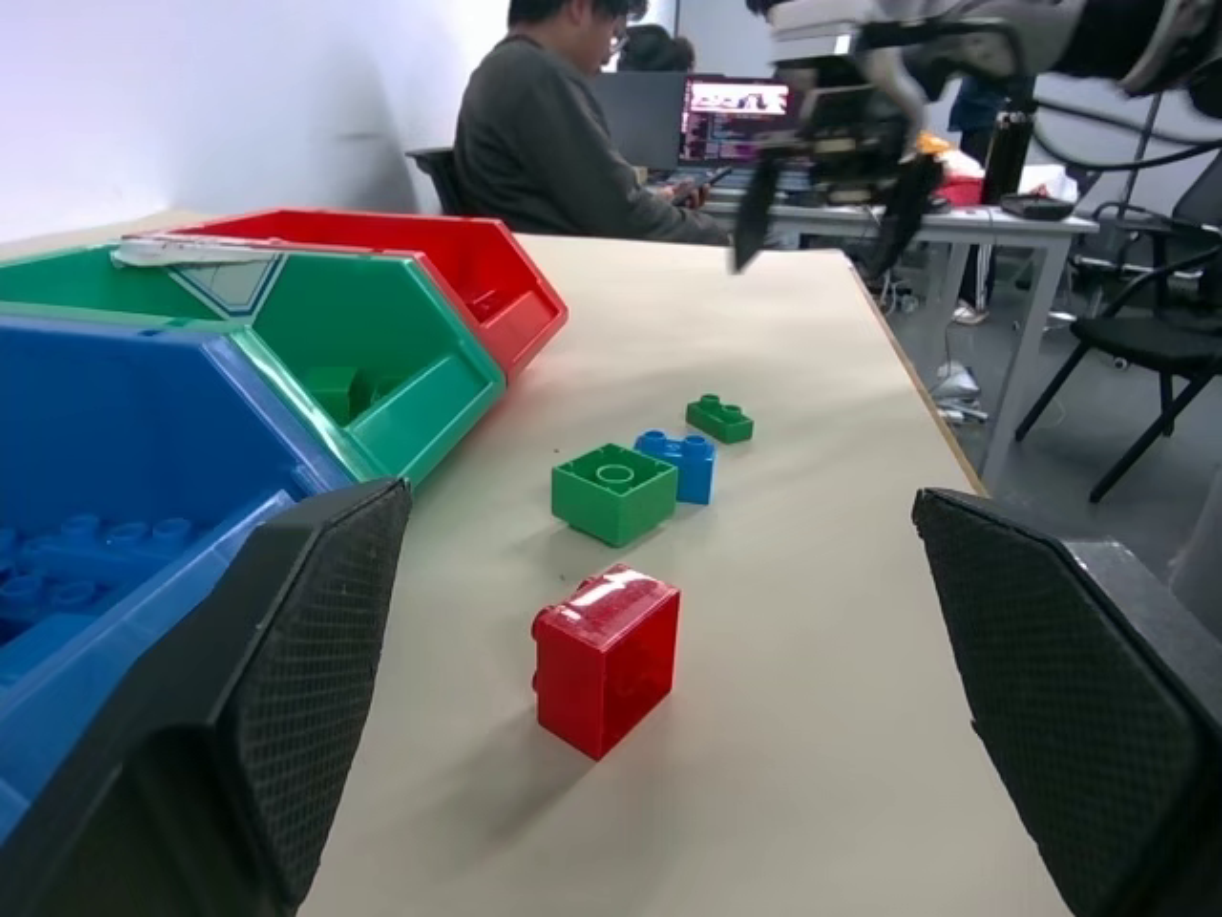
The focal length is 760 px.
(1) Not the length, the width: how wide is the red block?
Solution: 4.6 centimeters
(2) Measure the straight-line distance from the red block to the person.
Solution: 100.4 centimeters
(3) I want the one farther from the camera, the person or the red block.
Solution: the person
